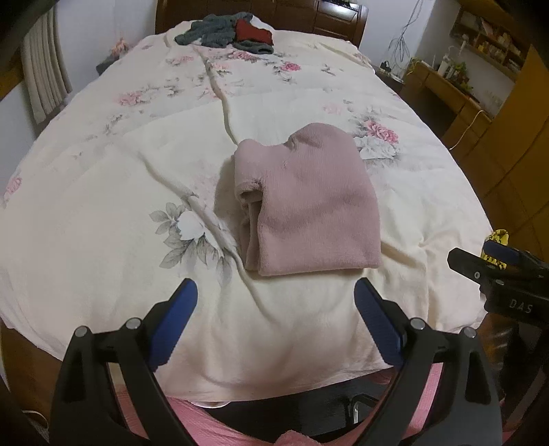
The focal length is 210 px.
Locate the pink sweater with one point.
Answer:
(308, 202)

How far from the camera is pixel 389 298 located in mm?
302

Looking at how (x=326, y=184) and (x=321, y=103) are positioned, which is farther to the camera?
(x=321, y=103)

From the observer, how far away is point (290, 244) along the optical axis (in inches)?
11.25

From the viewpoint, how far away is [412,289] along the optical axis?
0.30 meters

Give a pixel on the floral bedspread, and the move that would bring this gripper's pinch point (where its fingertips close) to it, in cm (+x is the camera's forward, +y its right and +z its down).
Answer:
[102,240], offset (13.7, -29.2, -1.0)

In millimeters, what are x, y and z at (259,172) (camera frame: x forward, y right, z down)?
(283, -22, -74)

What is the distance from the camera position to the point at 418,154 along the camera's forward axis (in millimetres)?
537

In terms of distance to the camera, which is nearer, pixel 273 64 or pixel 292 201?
pixel 292 201

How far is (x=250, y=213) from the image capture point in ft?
0.96

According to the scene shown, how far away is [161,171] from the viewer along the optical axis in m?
0.36

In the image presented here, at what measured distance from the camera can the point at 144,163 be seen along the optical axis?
0.36m

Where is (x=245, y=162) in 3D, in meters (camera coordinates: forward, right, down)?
(0.296, -0.044, -0.093)

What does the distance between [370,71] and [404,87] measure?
89.5 cm

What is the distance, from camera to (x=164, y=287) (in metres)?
0.25

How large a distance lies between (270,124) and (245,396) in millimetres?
585

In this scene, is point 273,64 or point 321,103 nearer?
point 321,103

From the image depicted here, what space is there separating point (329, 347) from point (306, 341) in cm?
3.6

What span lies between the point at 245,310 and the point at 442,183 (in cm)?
63.8
